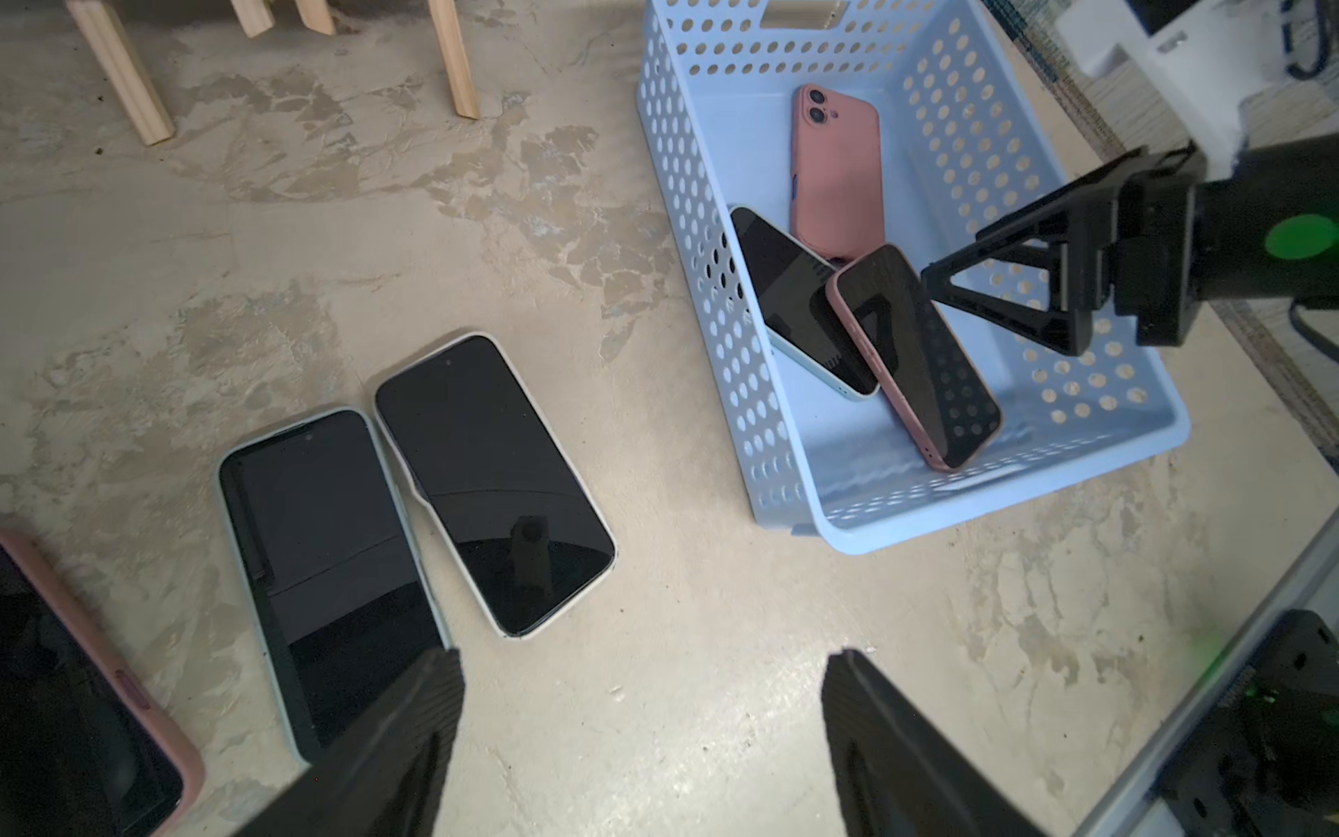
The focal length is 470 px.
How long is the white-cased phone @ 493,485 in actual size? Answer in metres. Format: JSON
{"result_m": 0.147}
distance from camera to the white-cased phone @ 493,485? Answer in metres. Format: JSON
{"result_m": 0.247}
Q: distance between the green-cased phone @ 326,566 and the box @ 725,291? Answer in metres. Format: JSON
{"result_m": 0.239}
